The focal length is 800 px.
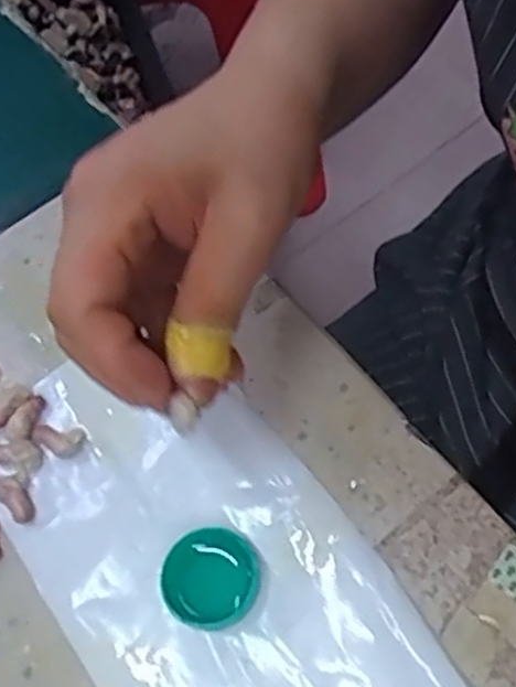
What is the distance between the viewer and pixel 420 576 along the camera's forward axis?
0.274m

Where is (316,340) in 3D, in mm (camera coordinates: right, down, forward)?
(24, -1, 319)

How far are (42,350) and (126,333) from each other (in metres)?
0.110

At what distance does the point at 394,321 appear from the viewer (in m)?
0.500

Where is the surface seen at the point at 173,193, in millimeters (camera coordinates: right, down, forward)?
(-25, -45, 237)

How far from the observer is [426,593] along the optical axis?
27.1 cm

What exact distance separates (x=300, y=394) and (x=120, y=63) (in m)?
0.471

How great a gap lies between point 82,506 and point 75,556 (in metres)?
0.018

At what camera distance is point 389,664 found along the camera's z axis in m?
0.261

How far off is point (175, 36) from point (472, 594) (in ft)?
4.122

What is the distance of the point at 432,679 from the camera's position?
25.6 cm

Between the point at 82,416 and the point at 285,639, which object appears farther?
the point at 82,416

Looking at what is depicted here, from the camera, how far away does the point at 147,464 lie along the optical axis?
0.307 metres

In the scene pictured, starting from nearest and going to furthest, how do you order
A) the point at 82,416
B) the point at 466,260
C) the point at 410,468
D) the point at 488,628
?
the point at 488,628
the point at 410,468
the point at 82,416
the point at 466,260

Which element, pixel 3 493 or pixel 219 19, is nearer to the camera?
pixel 3 493

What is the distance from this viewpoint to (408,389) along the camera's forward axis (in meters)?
0.477

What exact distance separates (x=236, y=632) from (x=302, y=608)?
24mm

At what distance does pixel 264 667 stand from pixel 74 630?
67 mm

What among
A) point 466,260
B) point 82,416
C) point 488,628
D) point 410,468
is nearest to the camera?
point 488,628

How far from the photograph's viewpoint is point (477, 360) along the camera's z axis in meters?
0.436

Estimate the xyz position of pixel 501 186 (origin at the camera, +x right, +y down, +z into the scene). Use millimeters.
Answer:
(137, -88, 437)

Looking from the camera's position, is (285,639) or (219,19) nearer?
(285,639)

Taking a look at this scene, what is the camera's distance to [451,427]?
1.458ft
